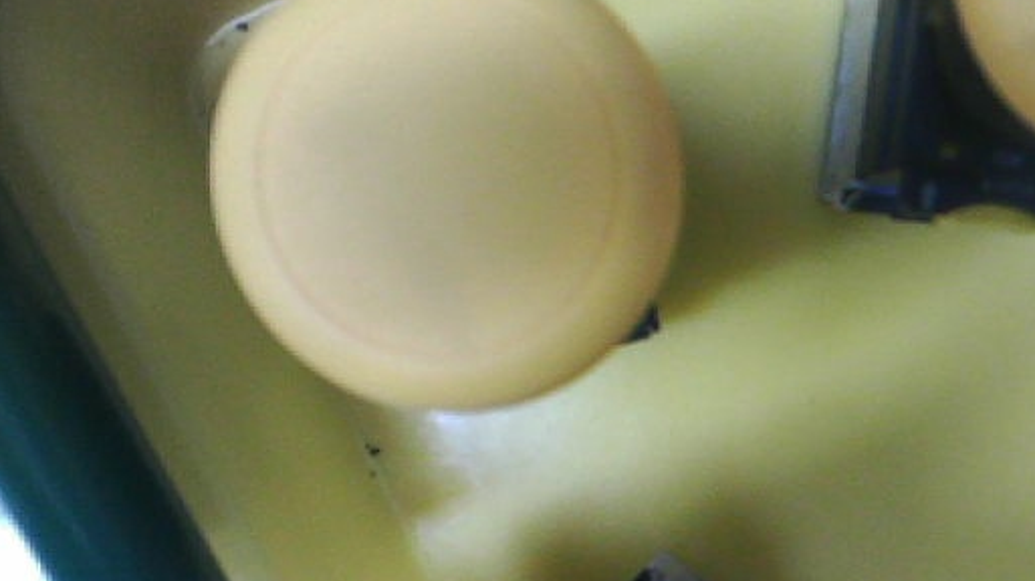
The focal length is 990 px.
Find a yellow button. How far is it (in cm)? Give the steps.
Location: (446, 160)
Opposite edges: (212, 187), (680, 187)
Size in pixels = 680 - 212 = 468 px
Real size ≈ 3.8 cm
Distance = focal length * real size / size in pixels = 990 * 3.8 / 468 = 8.0 cm
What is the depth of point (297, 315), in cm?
8.2
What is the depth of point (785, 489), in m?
0.160
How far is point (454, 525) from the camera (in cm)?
16.0
